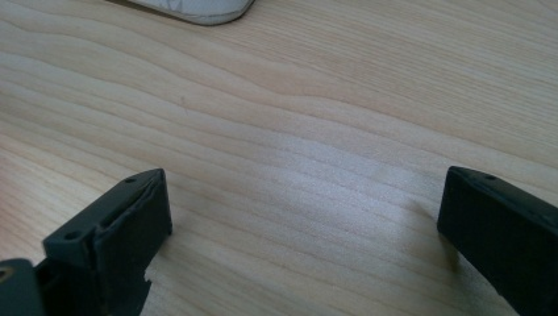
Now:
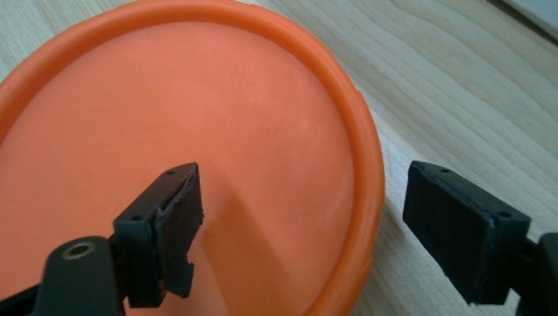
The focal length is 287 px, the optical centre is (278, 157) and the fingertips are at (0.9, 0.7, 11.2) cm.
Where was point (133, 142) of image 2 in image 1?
out of view
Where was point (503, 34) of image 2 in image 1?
[129, 24]
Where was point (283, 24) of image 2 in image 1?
out of view
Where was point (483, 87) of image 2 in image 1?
[113, 71]
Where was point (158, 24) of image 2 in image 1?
out of view
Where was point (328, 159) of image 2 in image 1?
out of view
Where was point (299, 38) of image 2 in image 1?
out of view
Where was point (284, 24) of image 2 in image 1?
out of view
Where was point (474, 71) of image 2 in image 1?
[104, 61]
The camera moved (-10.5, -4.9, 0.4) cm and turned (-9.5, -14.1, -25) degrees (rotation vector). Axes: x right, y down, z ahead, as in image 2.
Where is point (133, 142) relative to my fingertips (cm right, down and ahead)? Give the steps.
Match in image 1: out of view, so can't triangulate
Estimated depth ≈ 10.5 cm
Right of the camera = (x - centre x) * depth / focal length = (133 - 278) * 10.5 / 287 = -5.3 cm
Down from the camera = (y - centre y) * depth / focal length = (142 - 157) * 10.5 / 287 = -0.5 cm
From the fingertips = (right, down, depth) - fingertips = (-5.3, -0.5, 10.5) - (0.9, 0.7, 11.2) = (-6.2, -1.2, -0.7) cm
Would closing now pinch that exact spot? no
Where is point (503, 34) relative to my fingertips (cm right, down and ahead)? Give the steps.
Match in image 1: (129, 24)
Lens distortion: small
Corrected for the turn = (129, 24) rotated by (9.5, 14.1, 25) degrees = (278, -65)
Parallax in x = 278 - 503 = -225 px
Pixels from centre = 278 - 278 = 0 px
Depth = (focal length * move right - pixels from centre * move ahead) / parallax = (287 * (-10.5) - 0 * 0.4) / (-225) = (-3013.5 - 0) / (-225) = -3013.5 / (-225) = 13.4 cm
Right of the camera = (x - centre x) * depth / focal length = (503 - 278) * 13.4 / 287 = 10.5 cm
Down from the camera = (y - centre y) * depth / focal length = (34 - 157) * 13.4 / 287 = -5.7 cm
From the fingertips = (right, down, depth) - fingertips = (10.5, -5.7, 13.4) - (0.9, 0.7, 11.2) = (9.6, -6.4, 2.2) cm
Would closing now pinch that exact spot? no
